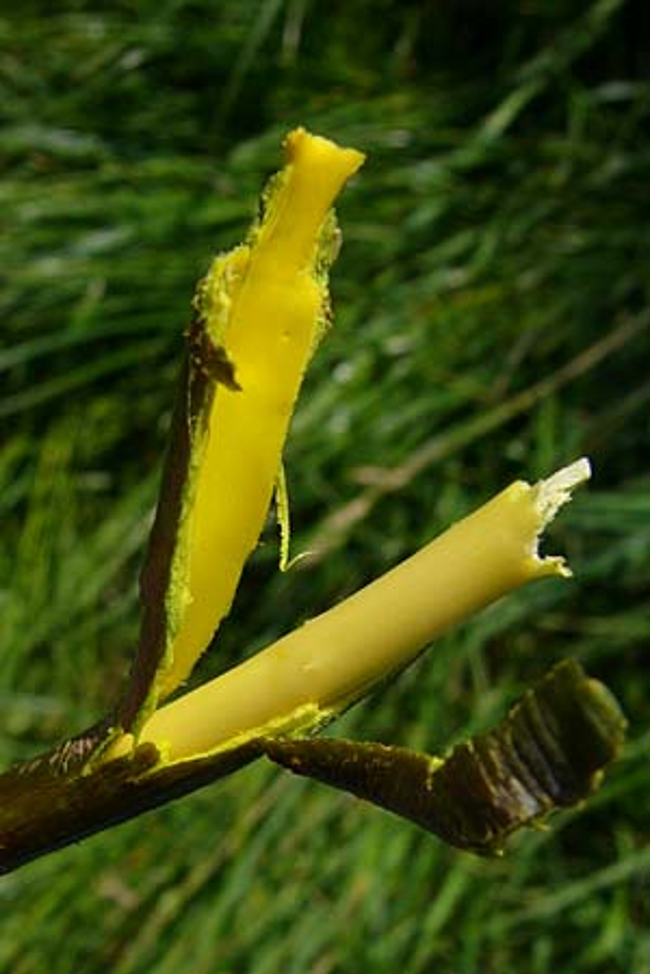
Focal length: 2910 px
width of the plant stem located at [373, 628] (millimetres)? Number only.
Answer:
9
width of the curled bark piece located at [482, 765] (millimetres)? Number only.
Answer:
12
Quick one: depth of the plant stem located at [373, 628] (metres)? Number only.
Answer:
0.324
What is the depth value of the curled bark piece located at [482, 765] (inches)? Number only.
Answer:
12.2
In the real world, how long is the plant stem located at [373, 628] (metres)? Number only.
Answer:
0.060
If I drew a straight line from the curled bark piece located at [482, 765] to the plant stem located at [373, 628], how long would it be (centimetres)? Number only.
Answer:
2.4
